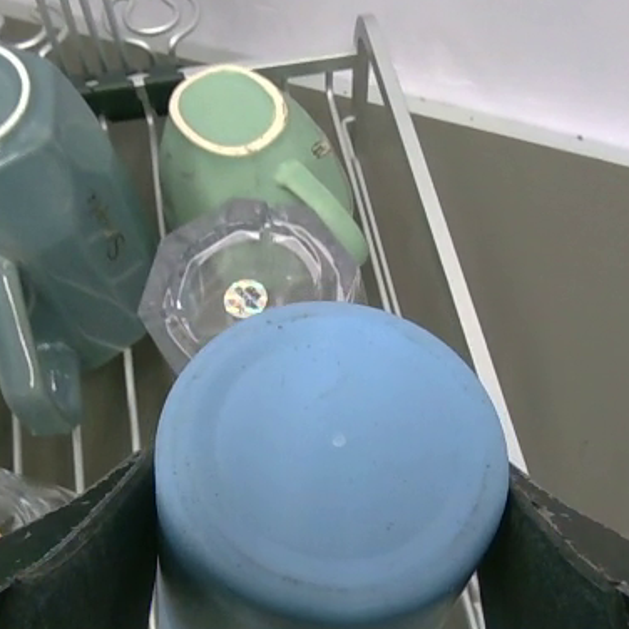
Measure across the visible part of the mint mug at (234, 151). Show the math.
Physical size ~ 7.7 cm
Opposite edges: (161, 137), (345, 174)
Apparent size = sqrt((345 - 161)**2 + (174 - 137)**2) = 188 px
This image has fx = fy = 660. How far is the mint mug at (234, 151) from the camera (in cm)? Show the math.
Distance from the camera = focal length * physical size / apparent size = 660 * 7.7 / 188 = 27.0 cm
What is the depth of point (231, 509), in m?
0.102
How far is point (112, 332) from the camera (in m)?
0.269
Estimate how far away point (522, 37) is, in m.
0.370
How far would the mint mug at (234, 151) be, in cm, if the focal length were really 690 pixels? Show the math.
Distance from the camera = focal length * physical size / apparent size = 690 * 7.7 / 188 = 28.3 cm
